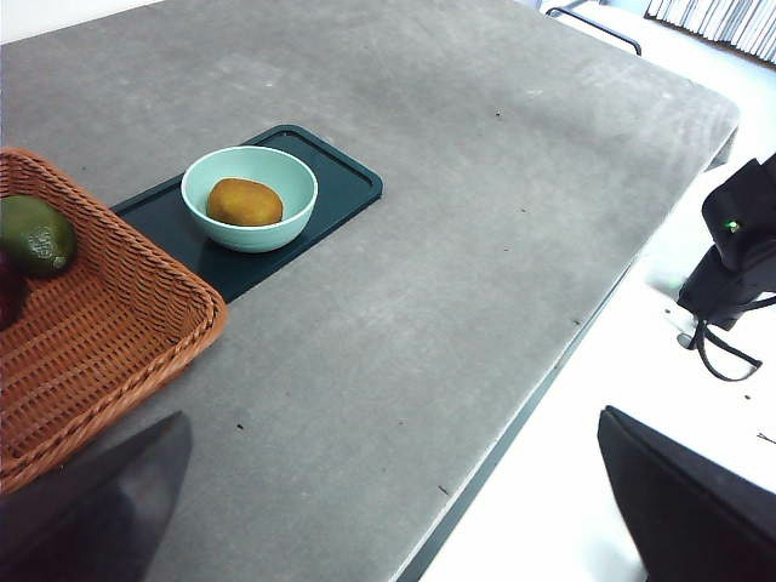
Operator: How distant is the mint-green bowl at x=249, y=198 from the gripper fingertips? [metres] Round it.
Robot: 0.43 m
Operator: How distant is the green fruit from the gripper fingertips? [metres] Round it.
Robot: 0.43 m
